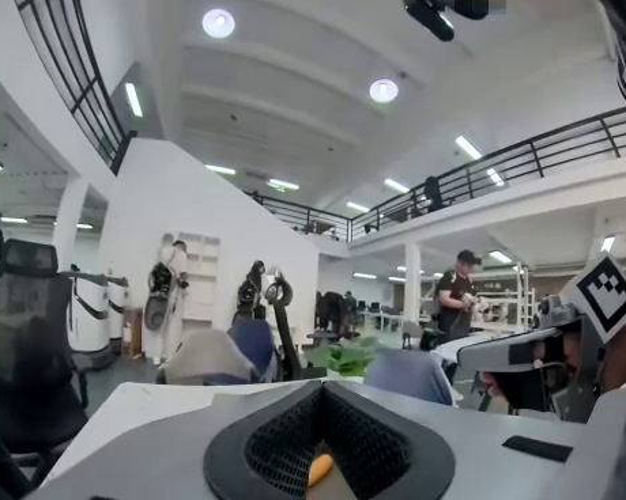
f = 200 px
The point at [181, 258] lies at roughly 2.3 m from the camera.
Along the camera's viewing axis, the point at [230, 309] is 3.0 m out.
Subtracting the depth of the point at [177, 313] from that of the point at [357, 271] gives 4.4 m.
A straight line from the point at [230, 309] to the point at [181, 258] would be 1.1 m long.
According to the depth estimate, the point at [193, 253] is 3.0 m from the camera.
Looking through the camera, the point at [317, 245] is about 5.7 m away.
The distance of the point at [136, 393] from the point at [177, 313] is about 2.3 m.
